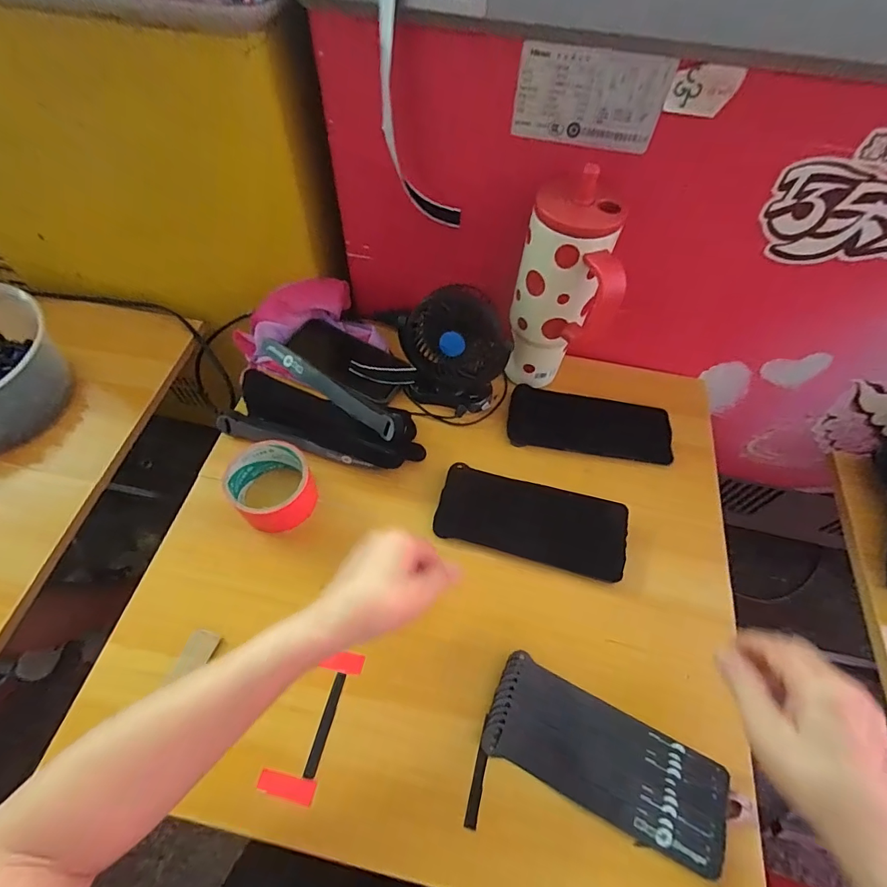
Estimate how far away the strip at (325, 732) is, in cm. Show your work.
Edges: (342, 672), (307, 779)
True size: about 9.9 cm
Apparent size = sqrt((342 - 307)^2 + (779 - 672)^2) = 113 px
Focal length: about 430 px
Distance = focal length * true size / apparent size = 430 * 9.9 / 113 = 37.7 cm
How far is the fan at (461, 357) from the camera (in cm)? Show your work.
Edges: (457, 283), (457, 415)
True size: about 15.4 cm
Apparent size = 415 - 283 = 132 px
Distance = focal length * true size / apparent size = 430 * 15.4 / 132 = 50.2 cm
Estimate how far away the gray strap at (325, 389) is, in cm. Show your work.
Edges: (261, 343), (395, 432)
True size: about 18.2 cm
Apparent size = sqrt((395 - 261)^2 + (432 - 343)^2) = 161 px
Distance = focal length * true size / apparent size = 430 * 18.2 / 161 = 48.6 cm
